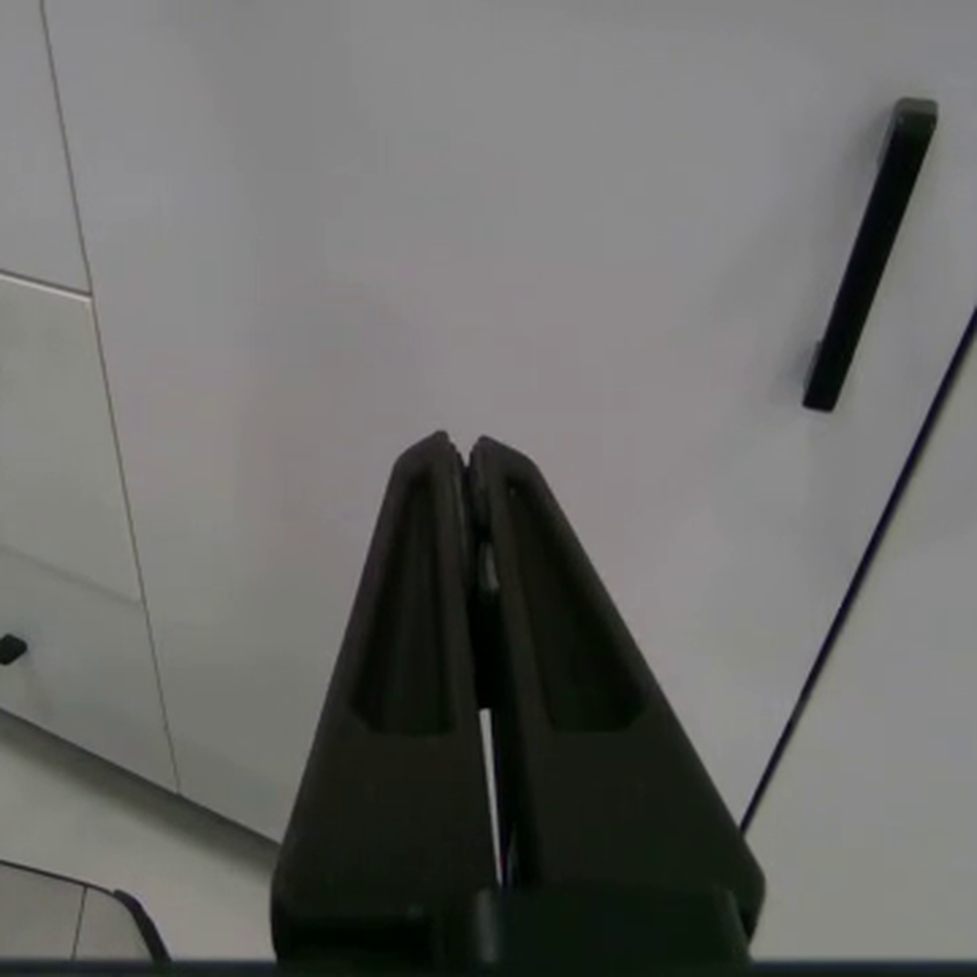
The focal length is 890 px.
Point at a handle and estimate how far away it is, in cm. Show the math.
Pixel: (915, 109)
Edges: (820, 411), (921, 99)
Apparent size = √((921 − 820)² + (411 − 99)²) = 328 px
Actual size ≈ 9.7 cm
Distance from the camera = focal length × actual size / apparent size = 890 × 9.7 / 328 = 26.3 cm
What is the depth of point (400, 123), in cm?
33.8
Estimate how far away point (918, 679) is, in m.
0.354
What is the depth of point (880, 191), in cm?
24.8
